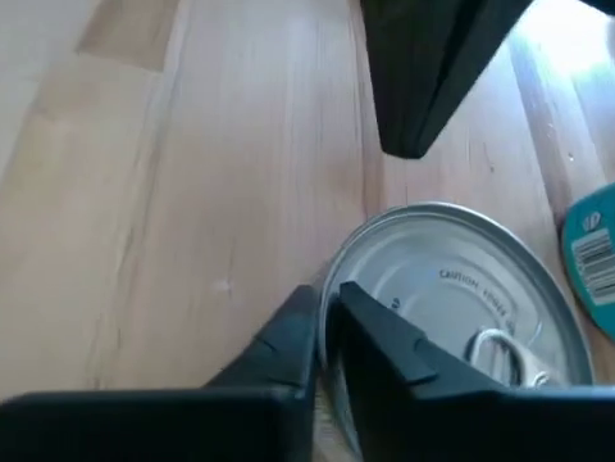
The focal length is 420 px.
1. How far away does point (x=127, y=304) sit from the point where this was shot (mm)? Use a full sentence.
Along the camera's viewing axis, point (x=127, y=304) is 97 millimetres out.
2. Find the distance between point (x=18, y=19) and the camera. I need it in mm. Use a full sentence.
Looking through the camera, point (x=18, y=19) is about 112 millimetres away.
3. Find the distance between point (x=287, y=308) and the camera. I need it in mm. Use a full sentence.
Seen from the camera, point (x=287, y=308) lies at a depth of 89 millimetres.
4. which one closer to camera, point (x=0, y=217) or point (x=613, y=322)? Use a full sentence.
Of point (x=0, y=217) and point (x=613, y=322), the shallower in depth is point (x=0, y=217).
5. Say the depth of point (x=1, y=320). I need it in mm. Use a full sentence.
Point (x=1, y=320) sits 87 millimetres from the camera.
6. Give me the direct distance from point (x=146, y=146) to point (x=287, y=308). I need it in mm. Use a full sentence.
distance from point (x=146, y=146) to point (x=287, y=308) is roughly 61 millimetres
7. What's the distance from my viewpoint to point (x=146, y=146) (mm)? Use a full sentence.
Point (x=146, y=146) has a depth from the camera of 112 millimetres.
